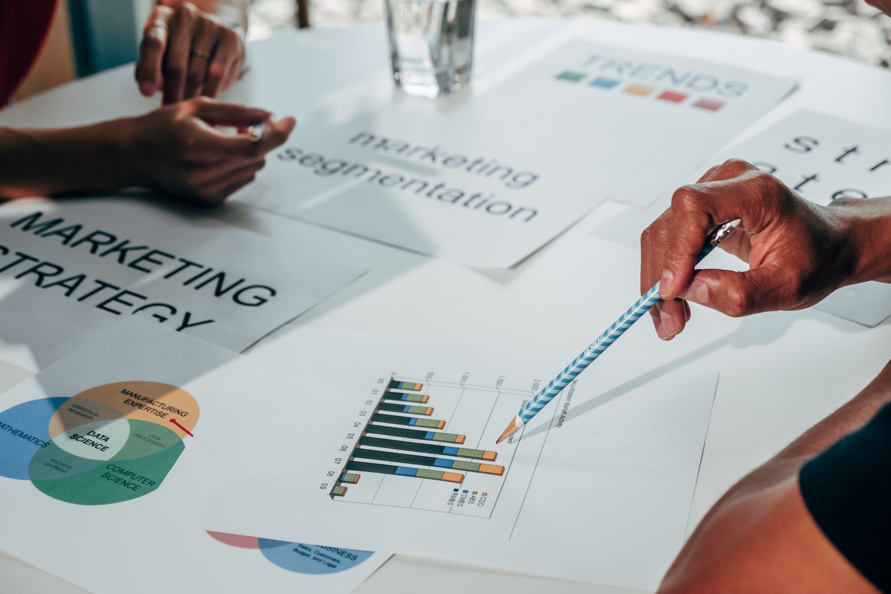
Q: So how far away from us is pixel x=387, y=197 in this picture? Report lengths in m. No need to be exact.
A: Around 0.57 m.
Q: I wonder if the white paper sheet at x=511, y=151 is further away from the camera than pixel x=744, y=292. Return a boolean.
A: true
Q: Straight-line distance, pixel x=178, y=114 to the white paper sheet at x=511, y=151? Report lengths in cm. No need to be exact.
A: Around 16 cm, point to point.
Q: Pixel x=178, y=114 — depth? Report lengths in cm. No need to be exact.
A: Roughly 56 cm from the viewpoint.
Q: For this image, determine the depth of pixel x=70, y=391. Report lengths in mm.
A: Approximately 440 mm.
